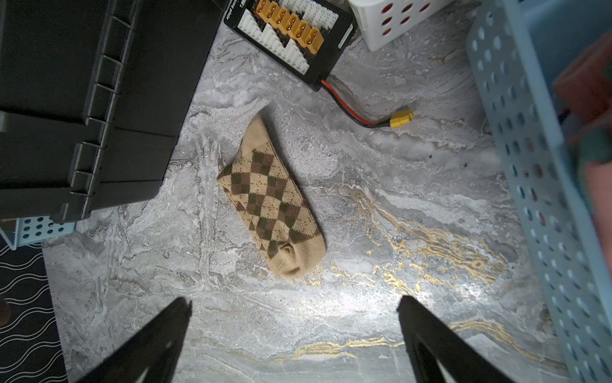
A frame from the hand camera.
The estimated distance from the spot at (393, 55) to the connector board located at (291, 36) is 10 cm.
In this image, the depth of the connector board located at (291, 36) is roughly 22 cm.
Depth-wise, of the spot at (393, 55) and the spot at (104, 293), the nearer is the spot at (393, 55).
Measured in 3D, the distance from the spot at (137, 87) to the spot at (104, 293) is 41 cm.
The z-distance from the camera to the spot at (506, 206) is 17 cm.
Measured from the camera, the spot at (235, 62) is 27 cm away.
